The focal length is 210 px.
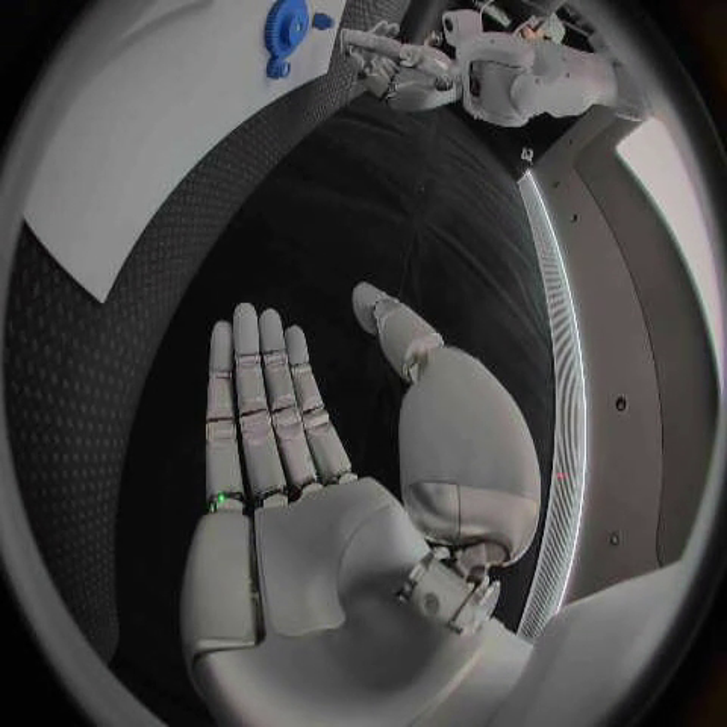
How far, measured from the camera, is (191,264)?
0.573 ft

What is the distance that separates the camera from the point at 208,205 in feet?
0.520

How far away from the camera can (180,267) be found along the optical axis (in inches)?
6.24

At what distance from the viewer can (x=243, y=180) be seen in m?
0.196
